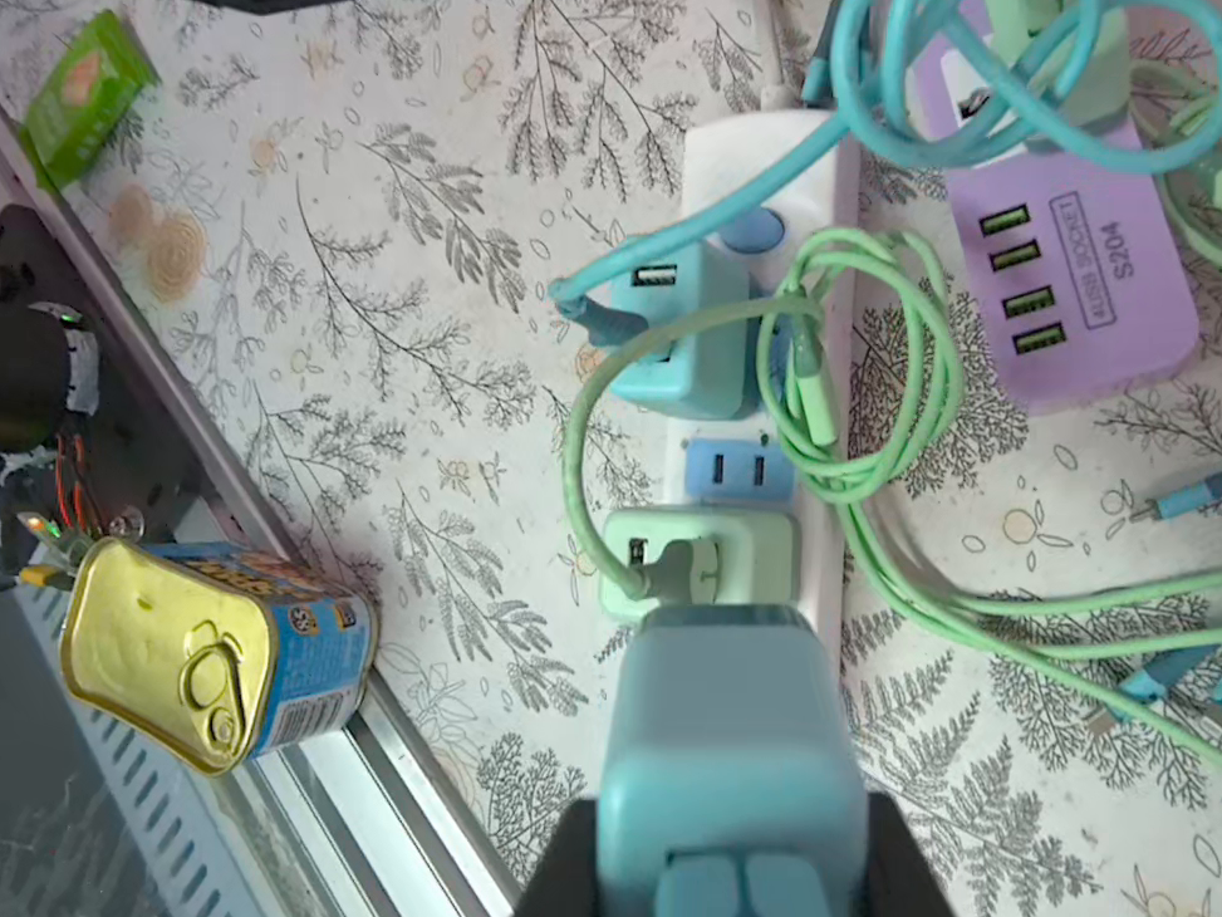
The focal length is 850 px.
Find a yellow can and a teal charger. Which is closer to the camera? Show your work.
Yellow can: pixel (215, 642), depth ~ 28.5 cm
Teal charger: pixel (692, 385), depth ~ 21.6 cm
Compare the depths: 21.6 < 28.5
Answer: teal charger
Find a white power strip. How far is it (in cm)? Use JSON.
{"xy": [742, 145], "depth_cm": 25.9}
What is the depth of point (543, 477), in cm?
30.5
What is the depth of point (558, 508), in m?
0.301
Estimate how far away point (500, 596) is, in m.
0.305
